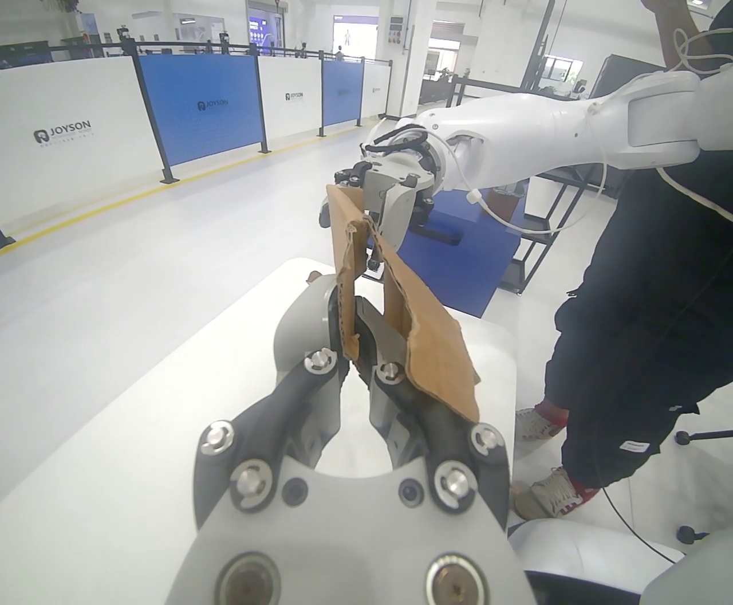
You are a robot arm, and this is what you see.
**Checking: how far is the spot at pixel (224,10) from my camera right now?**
413cm

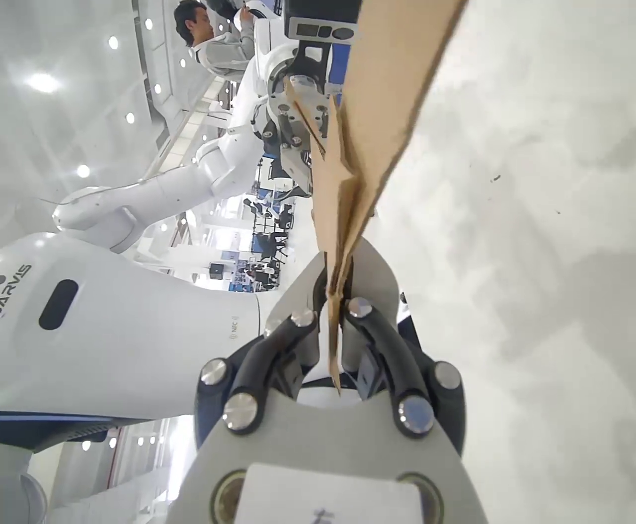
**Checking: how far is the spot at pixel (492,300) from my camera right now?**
25cm

